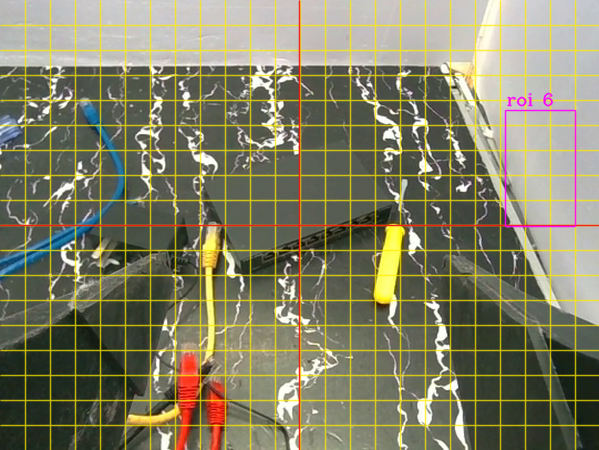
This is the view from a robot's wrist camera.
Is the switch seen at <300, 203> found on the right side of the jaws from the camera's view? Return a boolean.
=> False
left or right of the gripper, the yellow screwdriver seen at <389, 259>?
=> Right.
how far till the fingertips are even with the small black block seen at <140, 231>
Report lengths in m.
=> 0.172 metres.
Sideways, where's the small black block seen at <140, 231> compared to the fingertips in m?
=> Left: 0.153 metres.
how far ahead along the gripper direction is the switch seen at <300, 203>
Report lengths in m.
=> 0.218 metres.
